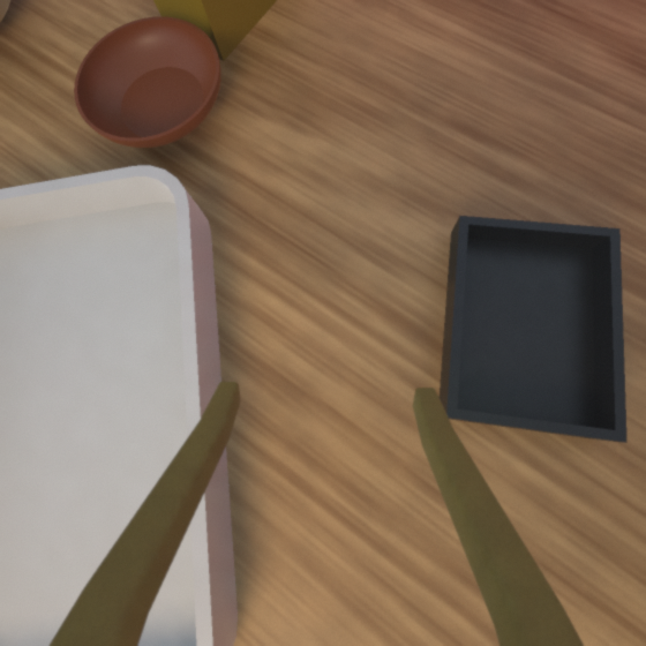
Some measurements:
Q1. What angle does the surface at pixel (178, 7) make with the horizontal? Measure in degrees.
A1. 90

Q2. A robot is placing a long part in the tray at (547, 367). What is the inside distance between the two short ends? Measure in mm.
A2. 93

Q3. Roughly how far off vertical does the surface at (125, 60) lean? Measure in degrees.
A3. 46

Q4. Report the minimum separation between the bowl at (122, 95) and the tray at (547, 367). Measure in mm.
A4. 155

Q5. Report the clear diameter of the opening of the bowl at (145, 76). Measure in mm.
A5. 85

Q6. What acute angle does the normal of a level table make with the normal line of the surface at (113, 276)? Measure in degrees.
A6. 0

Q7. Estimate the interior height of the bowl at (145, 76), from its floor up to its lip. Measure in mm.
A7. 20

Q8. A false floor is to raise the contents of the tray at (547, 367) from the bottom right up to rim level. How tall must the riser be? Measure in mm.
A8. 15

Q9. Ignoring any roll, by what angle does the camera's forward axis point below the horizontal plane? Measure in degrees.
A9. 76

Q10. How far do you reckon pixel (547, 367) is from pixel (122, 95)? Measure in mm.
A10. 301

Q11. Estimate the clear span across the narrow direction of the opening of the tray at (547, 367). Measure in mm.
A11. 67

